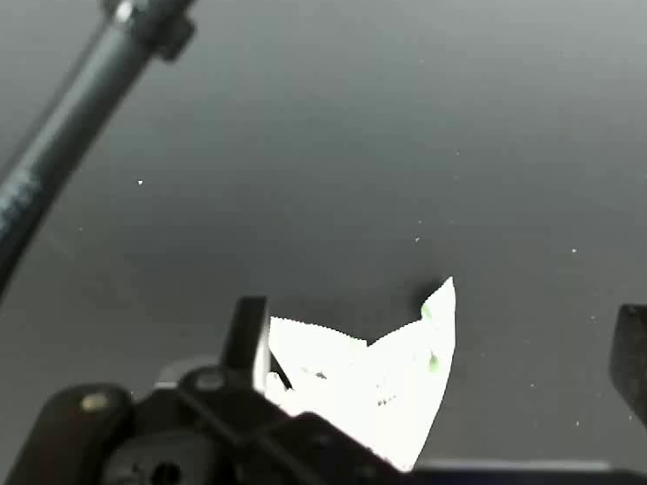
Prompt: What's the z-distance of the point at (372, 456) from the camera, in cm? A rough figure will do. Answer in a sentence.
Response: The camera sees the point at (372, 456) at a depth of 9 cm.

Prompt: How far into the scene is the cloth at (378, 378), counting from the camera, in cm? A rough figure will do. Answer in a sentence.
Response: The camera is separated from the cloth at (378, 378) by 49 cm.

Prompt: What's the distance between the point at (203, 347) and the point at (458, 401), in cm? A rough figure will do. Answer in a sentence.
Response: The estimated distance from the point at (458, 401) to the point at (203, 347) is 21 cm.

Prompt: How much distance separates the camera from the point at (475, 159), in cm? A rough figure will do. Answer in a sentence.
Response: The point at (475, 159) lies at roughly 46 cm from the camera.

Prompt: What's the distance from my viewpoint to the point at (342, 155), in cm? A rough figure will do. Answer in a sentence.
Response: In camera coordinates, the point at (342, 155) has a depth of 45 cm.

